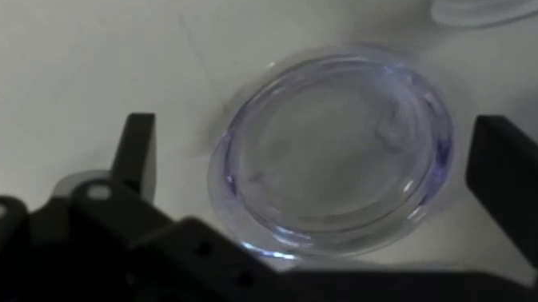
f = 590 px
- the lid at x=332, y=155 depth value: 20.3 cm
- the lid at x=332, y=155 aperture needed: 8.2 cm
